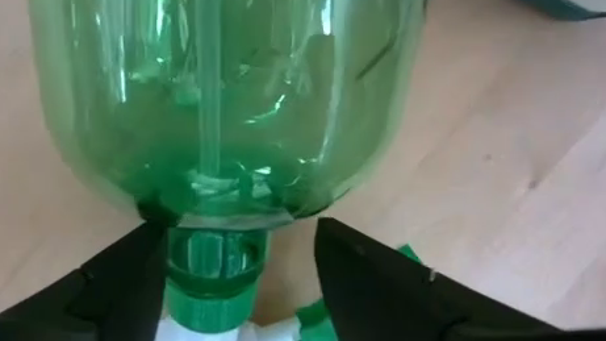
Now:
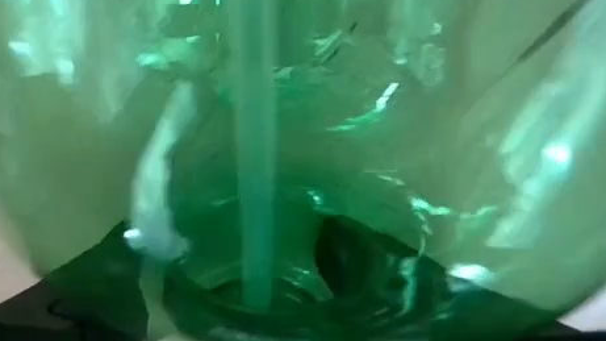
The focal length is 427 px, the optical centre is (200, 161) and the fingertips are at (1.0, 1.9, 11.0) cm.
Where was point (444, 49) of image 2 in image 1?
[311, 75]
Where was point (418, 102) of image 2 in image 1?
[296, 105]
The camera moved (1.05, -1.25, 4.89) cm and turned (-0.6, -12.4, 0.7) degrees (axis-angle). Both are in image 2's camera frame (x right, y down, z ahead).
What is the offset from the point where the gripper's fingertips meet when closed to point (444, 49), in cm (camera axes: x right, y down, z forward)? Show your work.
Same point in image 1: (311, 75)
Lens distortion: too large to triangulate
Estimated depth ~ 10.4 cm
Right of the camera = (x - centre x) * depth / focal length = (444 - 200) * 10.4 / 427 = 5.9 cm
Down from the camera = (y - centre y) * depth / focal length = (49 - 161) * 10.4 / 427 = -2.7 cm
Offset = (right, down, depth) - fingertips = (5.9, -2.7, 10.4) - (1.0, 1.9, 11.0) = (4.9, -4.6, -0.6) cm
Between the fingers? no
